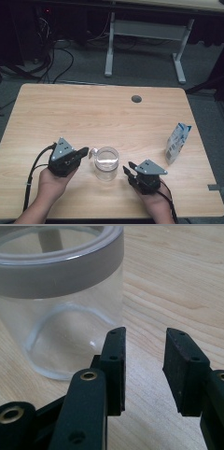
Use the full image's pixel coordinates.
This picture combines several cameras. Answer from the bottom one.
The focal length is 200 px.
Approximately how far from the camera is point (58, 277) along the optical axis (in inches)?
3.26

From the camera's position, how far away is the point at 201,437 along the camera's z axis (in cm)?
11.9

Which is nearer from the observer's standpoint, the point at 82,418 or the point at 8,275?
the point at 82,418

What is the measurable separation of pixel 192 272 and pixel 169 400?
0.545ft

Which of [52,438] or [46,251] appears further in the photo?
[46,251]

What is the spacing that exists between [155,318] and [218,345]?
5.9 cm

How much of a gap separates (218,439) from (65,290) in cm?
7.9

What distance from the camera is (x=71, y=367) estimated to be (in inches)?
5.92

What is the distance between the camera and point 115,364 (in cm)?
7.6

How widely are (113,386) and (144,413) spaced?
64 mm

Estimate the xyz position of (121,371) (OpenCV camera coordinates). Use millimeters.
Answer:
(4, 13, 79)

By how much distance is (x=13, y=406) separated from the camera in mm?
65

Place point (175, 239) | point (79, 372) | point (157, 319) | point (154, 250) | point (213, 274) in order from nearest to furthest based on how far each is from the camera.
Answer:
point (79, 372)
point (157, 319)
point (213, 274)
point (154, 250)
point (175, 239)

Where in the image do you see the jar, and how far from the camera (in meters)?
(49, 296), 0.088 meters

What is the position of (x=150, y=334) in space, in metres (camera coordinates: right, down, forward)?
(0.034, -0.003, 0.173)

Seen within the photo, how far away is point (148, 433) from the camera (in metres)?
0.12

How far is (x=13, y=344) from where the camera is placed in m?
0.17

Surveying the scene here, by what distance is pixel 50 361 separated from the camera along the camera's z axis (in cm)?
14.5
